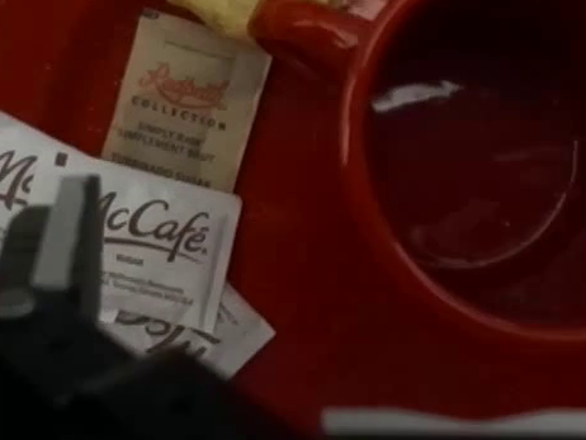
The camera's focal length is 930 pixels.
what is distance between the tan paper sugar packet at (188, 97) and the white printed paper sugar packets at (159, 245)
Roughly is fine.
45 millimetres
Please work out how wide the tan paper sugar packet at (188, 97) is. Roughly is fine.
42 millimetres
